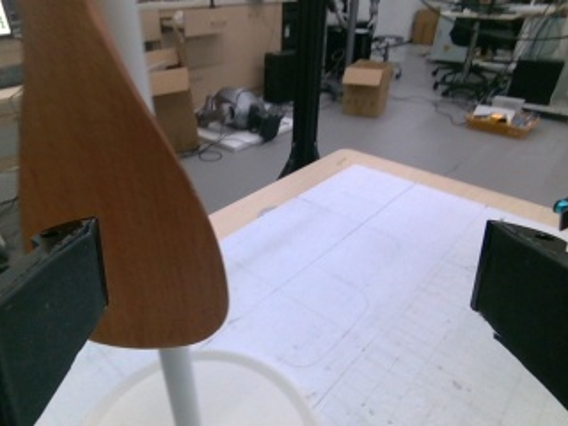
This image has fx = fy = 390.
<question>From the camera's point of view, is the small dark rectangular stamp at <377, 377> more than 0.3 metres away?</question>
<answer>small dark rectangular stamp not visible</answer>
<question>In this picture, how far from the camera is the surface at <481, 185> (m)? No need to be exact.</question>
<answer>2.1 metres</answer>
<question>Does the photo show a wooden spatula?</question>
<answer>yes</answer>
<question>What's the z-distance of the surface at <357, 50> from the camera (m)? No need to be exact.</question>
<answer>3.9 metres</answer>
